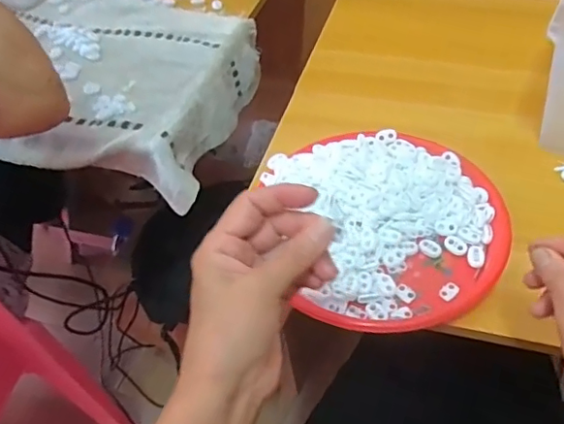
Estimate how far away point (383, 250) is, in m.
0.51
